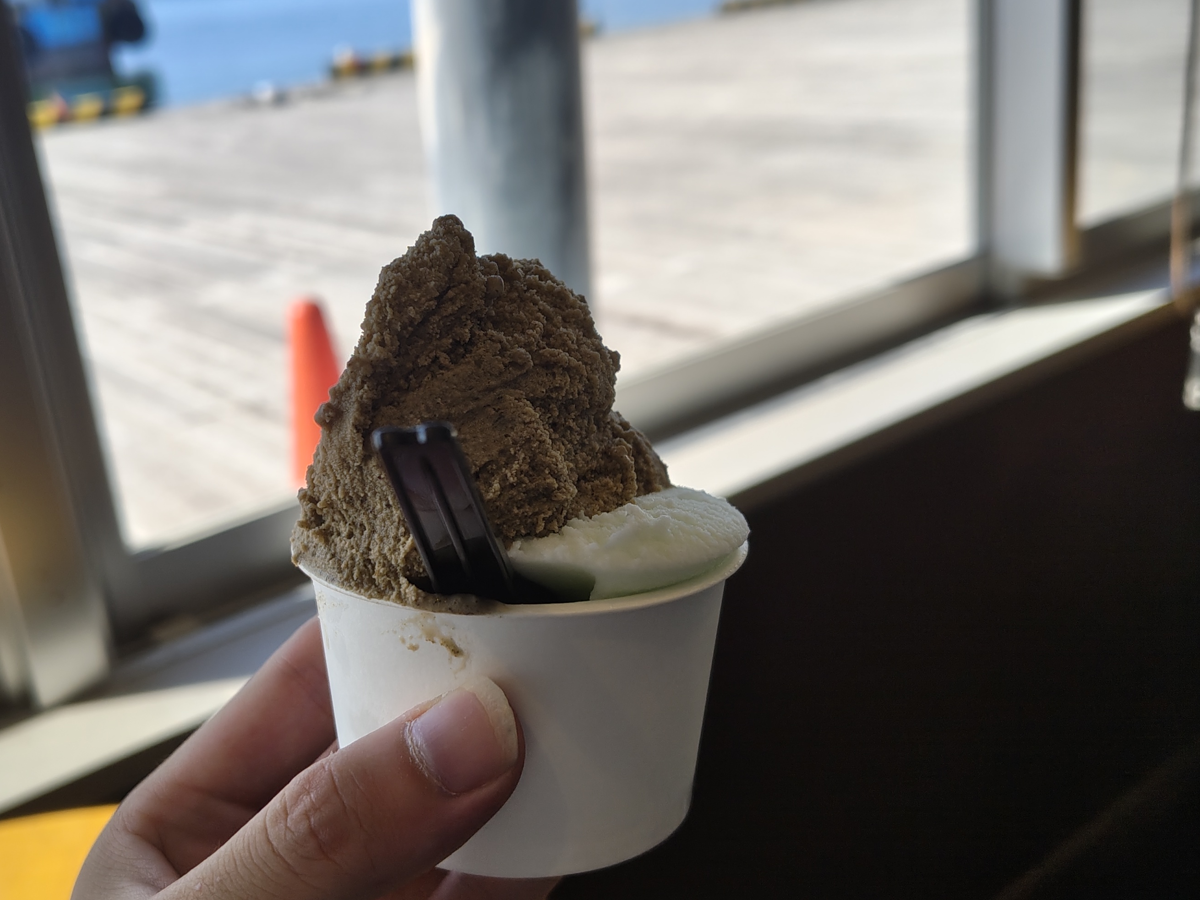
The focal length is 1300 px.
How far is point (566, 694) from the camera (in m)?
0.222
